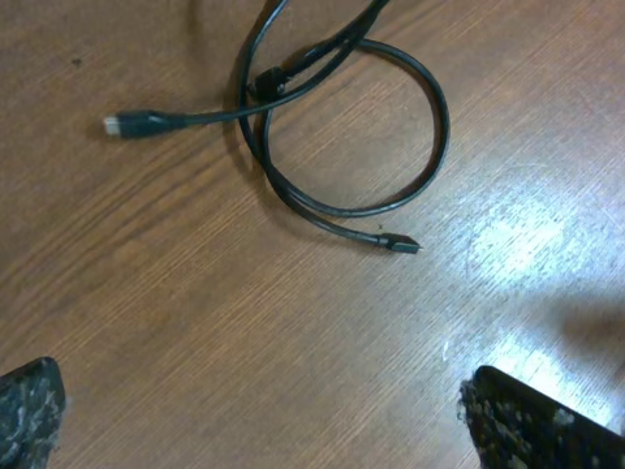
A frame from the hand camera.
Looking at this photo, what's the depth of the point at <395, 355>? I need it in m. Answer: 0.273 meters
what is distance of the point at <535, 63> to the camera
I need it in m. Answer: 0.334 meters
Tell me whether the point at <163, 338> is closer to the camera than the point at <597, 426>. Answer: nope
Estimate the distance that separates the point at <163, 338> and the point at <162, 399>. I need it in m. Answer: 0.034 meters
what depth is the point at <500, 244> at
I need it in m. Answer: 0.305 meters
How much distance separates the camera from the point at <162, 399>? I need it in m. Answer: 0.231 meters
